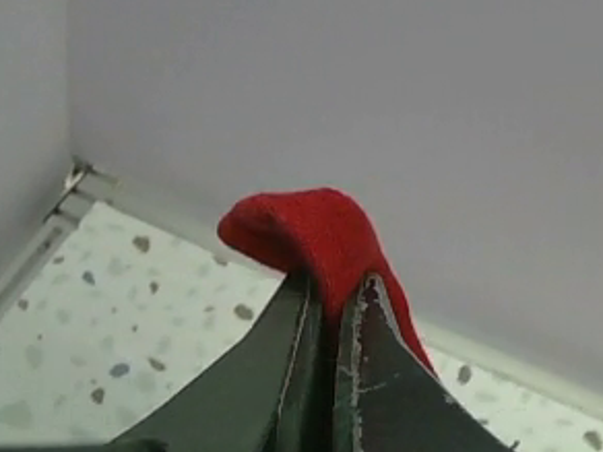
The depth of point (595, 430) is 28.4 inches.
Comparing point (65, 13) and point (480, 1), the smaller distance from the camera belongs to point (480, 1).
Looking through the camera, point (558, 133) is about 22.5 inches away.
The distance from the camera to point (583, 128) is 22.1 inches.
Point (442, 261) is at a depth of 28.1 inches.
